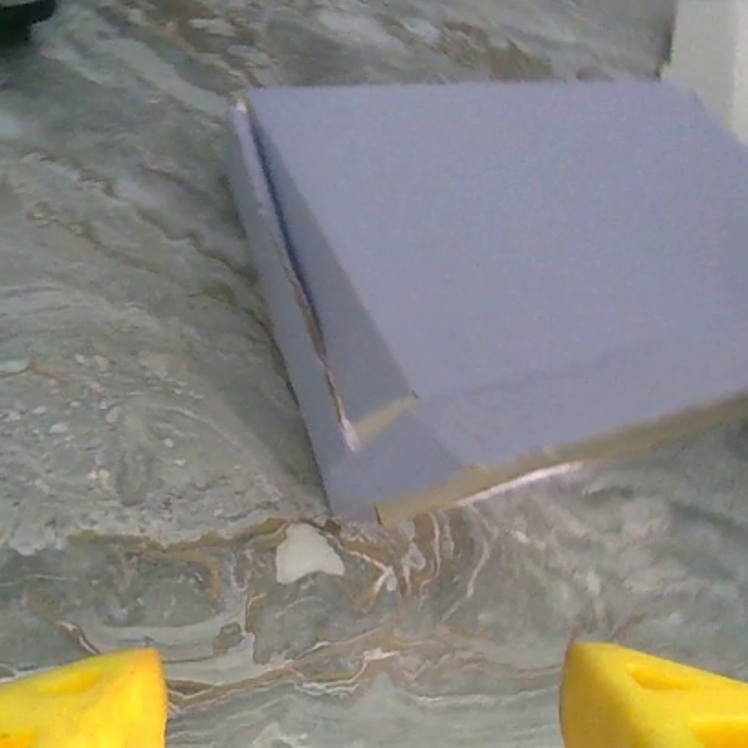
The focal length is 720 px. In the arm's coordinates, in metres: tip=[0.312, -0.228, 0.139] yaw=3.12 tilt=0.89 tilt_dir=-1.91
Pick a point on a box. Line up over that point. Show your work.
Box: pixel (521, 277)
Spot straight below the gripper: (204, 694)
Error right in the picture ≈ 0.069 m
Error up in the picture ≈ 0.108 m
Picture right, in the arm's axes = (cos(yaw), sin(yaw)) = (cos(3.12), sin(3.12)) = (-1.000, 0.022)
Picture up, in the arm's axes = (-sin(yaw), cos(yaw)) = (-0.022, -1.000)
Move = error right × picture right + error up × picture up = 0.069 × (-1.000, 0.022) + 0.108 × (-0.022, -1.000) = (-0.071, -0.106) m
New position = tip + move = (0.312, -0.228) + (-0.071, -0.106) = (0.241, -0.334) m
Length of the move = √((-0.071)² + (-0.106)²) = 0.128 m
Lined up to begin with (within 0.02 m)? 0.128 ≥ 0.02, so no
